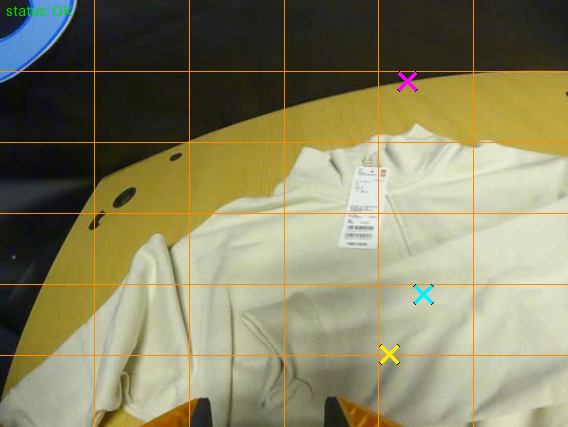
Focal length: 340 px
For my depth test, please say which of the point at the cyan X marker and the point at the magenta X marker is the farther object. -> It's the point at the magenta X marker.
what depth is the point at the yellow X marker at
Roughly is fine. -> 22 centimetres, roughly.
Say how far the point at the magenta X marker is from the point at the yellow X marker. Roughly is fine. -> 54 centimetres
